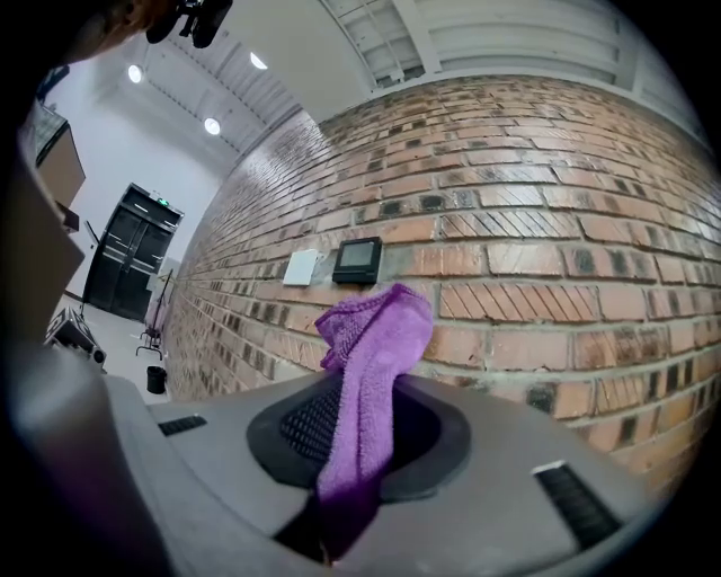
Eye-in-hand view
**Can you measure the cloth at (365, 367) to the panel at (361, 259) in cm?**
around 23.2 centimeters

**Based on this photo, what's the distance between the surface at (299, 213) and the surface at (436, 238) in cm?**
around 43.1 centimeters

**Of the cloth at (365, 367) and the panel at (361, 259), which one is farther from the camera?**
the panel

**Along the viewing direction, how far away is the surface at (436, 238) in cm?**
around 25.9 centimeters

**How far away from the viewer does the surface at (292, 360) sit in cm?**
around 32.0 centimeters

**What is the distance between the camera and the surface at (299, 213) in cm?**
around 50.2 centimeters

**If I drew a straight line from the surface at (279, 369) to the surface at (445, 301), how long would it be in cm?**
around 35.2 centimeters

